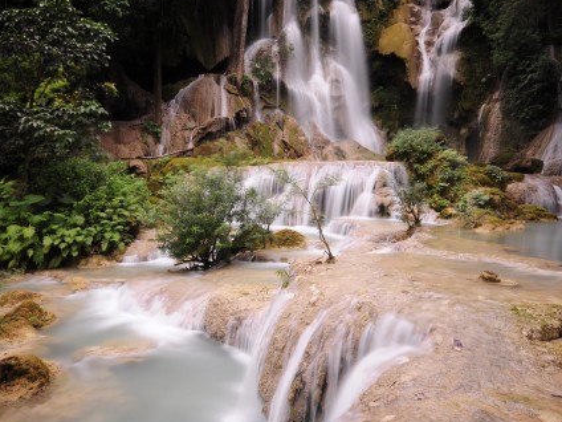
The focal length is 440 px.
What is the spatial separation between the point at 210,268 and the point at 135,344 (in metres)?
2.66

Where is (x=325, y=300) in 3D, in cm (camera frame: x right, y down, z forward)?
(40, 83, 418)

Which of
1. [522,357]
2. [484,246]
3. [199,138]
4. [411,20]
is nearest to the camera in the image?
[522,357]

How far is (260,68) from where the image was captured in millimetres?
20876

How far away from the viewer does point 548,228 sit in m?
10.7

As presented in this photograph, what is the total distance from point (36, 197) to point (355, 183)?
820 centimetres

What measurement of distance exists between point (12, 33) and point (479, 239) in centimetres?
1026

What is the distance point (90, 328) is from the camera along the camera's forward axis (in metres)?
5.60

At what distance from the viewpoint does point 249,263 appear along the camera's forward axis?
311 inches

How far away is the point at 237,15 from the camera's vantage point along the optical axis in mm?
19668

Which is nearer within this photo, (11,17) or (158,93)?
(11,17)

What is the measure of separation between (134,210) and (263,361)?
629cm

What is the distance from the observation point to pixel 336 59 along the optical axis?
2361 centimetres

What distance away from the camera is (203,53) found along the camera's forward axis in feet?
67.7

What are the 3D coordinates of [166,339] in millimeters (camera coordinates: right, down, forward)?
(-1405, 1554, 5411)

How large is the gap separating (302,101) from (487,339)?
19998 millimetres

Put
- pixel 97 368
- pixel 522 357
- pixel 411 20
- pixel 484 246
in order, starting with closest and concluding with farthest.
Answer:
pixel 522 357 → pixel 97 368 → pixel 484 246 → pixel 411 20

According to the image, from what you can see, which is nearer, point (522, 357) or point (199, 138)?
point (522, 357)

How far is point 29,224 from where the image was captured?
28.5ft

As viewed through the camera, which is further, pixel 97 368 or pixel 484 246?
pixel 484 246

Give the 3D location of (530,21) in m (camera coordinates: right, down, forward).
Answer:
(9.95, -7.56, 17.93)

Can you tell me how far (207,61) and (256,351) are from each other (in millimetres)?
18744

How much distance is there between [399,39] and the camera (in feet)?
75.3
